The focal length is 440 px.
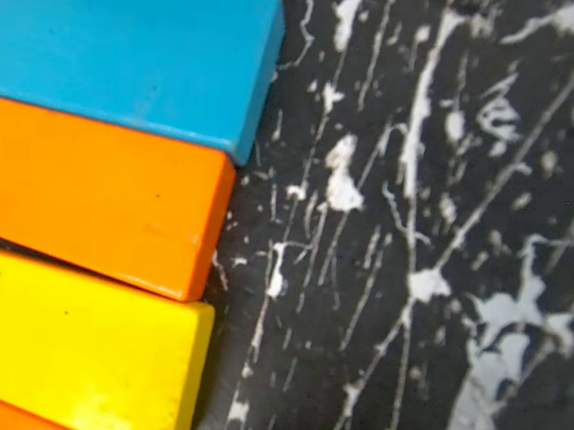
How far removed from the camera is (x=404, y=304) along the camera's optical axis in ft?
0.308

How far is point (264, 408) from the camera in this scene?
0.092 meters

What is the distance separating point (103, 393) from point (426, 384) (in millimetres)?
63

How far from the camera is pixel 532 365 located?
0.091 m

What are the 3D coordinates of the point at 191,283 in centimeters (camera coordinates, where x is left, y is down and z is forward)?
(1.9, 1.3, 8.4)

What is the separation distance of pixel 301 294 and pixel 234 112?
3.7 cm

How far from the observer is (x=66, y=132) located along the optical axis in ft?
0.297

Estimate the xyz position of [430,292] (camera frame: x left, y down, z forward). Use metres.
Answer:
(-0.026, 0.015, 0.094)

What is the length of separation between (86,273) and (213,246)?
28mm

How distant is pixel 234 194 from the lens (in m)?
0.100

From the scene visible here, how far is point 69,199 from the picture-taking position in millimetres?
88

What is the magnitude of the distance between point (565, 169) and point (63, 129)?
0.098 m

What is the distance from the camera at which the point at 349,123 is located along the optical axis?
0.327ft

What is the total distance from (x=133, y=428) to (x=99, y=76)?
0.069m

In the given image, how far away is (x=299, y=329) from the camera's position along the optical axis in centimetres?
9.4

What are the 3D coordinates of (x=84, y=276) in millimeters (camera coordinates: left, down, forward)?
(43, 12, 85)

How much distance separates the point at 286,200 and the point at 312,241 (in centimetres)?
1.0

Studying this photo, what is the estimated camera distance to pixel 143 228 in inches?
3.36
